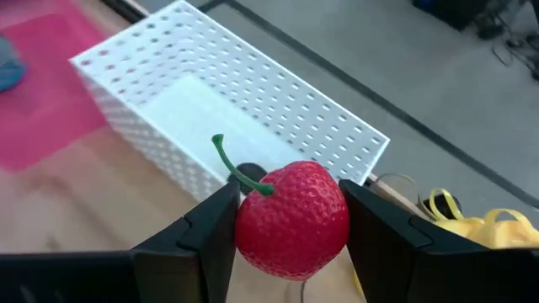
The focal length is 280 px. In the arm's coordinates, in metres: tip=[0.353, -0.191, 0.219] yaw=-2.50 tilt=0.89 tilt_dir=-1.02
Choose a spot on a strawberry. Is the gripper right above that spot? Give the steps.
Strawberry: at (293, 220)
Where the gripper would land: (294, 196)
Offset right in the image ≈ -0.006 m
Offset up in the image ≈ -0.016 m
Image right, in the arm's axes = (cos(yaw), sin(yaw)) = (cos(-2.50), sin(-2.50)) = (-0.801, -0.598)
Image up, in the arm's axes = (-sin(yaw), cos(yaw)) = (0.598, -0.801)
Move = offset right × image right + offset up × image up = -0.006 × (-0.801, -0.598) + (-0.016) × (0.598, -0.801) = (-0.005, 0.016) m
New position = tip + move = (0.353, -0.191) + (-0.005, 0.016) = (0.348, -0.175) m
Length of the move = √((-0.005)² + 0.016²) = 0.017 m
Lined up (within 0.02 m)? 0.017 < 0.02, so yes
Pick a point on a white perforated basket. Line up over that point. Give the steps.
White perforated basket: at (252, 109)
Where the gripper would land: (294, 196)
Offset right in the image ≈ -0.011 m
Offset up in the image ≈ 0.199 m
Image right, in the arm's axes = (cos(yaw), sin(yaw)) = (cos(-2.50), sin(-2.50)) = (-0.801, -0.598)
Image up, in the arm's axes = (-sin(yaw), cos(yaw)) = (0.598, -0.801)
Move = offset right × image right + offset up × image up = -0.011 × (-0.801, -0.598) + 0.199 × (0.598, -0.801) = (0.128, -0.153) m
New position = tip + move = (0.353, -0.191) + (0.128, -0.153) = (0.481, -0.344) m
Length of the move = √(0.128² + (-0.153)²) = 0.199 m
Lined up before the move (within 0.02 m)? 0.199 ≥ 0.02, so no
